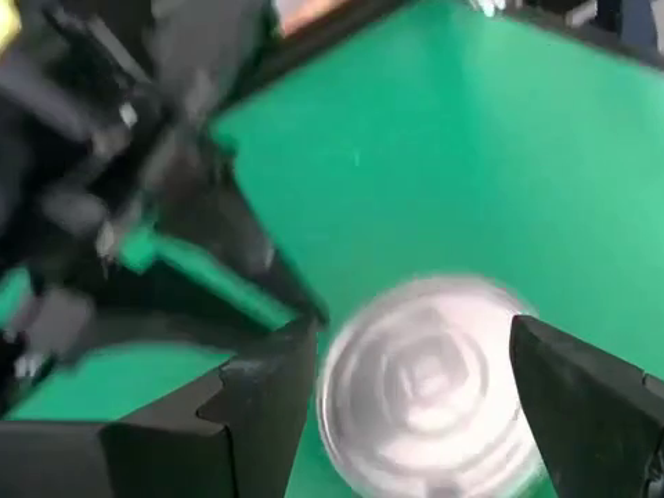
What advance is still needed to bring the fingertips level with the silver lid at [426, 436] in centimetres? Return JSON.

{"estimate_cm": 2.1}

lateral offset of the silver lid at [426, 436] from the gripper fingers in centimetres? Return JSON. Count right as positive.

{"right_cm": 0.6}

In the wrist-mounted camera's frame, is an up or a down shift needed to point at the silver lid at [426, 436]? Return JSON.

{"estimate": "down"}

